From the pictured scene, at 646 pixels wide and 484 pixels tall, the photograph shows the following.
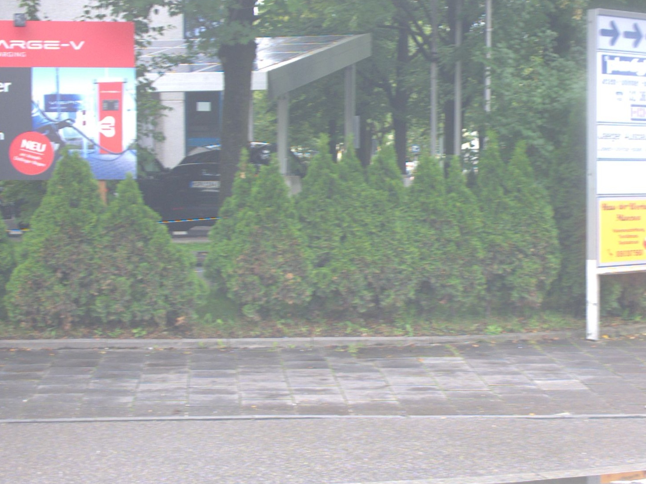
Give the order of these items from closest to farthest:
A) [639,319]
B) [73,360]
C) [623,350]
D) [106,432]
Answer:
[106,432] → [73,360] → [623,350] → [639,319]

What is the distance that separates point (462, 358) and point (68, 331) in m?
3.27

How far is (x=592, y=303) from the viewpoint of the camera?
1368 centimetres

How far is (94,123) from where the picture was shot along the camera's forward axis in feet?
44.7

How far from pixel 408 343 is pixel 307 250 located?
3.74 ft

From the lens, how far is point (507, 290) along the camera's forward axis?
1314 centimetres

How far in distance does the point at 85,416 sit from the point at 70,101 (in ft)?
14.5

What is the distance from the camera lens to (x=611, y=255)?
13.1m

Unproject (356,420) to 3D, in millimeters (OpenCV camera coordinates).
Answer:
(214, 1135, 9726)

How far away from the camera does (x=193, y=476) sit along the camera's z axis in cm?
818

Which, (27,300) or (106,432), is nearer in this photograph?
(106,432)

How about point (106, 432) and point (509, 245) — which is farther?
point (509, 245)

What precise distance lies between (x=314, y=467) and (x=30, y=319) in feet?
15.9

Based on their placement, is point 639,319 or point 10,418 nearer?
point 10,418

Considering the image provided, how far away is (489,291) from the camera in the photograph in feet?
42.7

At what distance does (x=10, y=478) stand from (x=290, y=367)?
388cm

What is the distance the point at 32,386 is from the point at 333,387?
7.00 ft

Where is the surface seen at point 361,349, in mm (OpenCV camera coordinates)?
(320, 880, 12578)

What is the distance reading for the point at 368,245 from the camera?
41.8 feet

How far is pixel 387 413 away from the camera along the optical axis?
10.1 metres

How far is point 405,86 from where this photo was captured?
3602 cm

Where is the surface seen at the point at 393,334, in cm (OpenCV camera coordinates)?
(59, 78, 1282)

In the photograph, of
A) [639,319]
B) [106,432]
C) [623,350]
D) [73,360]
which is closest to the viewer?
[106,432]
